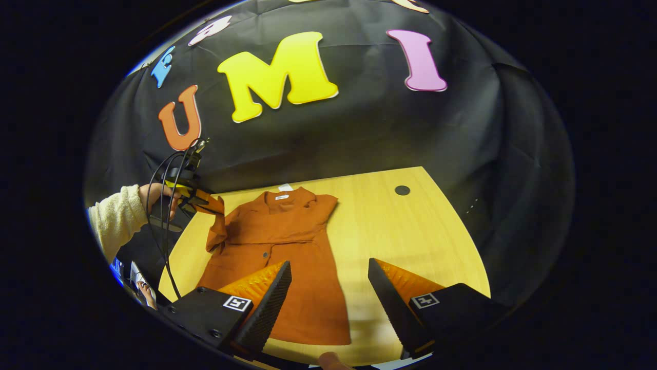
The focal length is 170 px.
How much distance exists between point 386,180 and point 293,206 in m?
0.37

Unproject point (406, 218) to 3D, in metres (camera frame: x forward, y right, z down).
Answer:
(0.443, 0.225, 0.099)

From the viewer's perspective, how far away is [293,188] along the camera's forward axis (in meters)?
0.70

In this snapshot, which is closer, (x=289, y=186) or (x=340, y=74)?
(x=340, y=74)

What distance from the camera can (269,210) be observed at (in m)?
0.59

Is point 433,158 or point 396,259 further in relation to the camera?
point 433,158

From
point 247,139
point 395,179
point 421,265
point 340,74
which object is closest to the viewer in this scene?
point 421,265

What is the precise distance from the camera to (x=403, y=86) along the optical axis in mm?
384

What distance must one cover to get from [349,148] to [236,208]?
21.43 inches

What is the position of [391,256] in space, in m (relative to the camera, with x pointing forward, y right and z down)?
(0.356, 0.151, 0.187)

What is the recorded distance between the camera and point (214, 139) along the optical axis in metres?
0.51

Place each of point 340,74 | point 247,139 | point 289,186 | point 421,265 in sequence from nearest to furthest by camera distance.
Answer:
point 421,265 → point 340,74 → point 247,139 → point 289,186

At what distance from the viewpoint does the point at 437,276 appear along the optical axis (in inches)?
10.59

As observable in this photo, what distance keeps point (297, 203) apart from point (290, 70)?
0.51m

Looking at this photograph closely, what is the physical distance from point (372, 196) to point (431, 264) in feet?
1.07

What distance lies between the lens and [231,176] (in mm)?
662

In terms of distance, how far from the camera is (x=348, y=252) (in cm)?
39.5

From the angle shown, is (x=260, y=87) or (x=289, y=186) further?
(x=289, y=186)

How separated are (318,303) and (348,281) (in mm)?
92

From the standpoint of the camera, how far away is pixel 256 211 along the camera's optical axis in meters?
0.59

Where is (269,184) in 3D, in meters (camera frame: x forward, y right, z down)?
(0.734, -0.281, -0.023)

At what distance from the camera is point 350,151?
1.909 feet

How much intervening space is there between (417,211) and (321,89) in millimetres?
510
